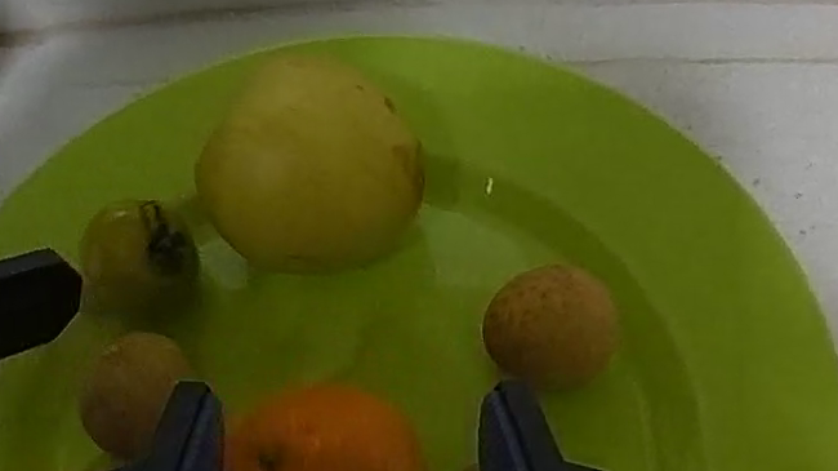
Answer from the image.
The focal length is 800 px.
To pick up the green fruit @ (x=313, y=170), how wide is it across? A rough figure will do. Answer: Roughly 5 cm
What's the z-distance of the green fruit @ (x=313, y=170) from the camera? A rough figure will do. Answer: Roughly 16 cm
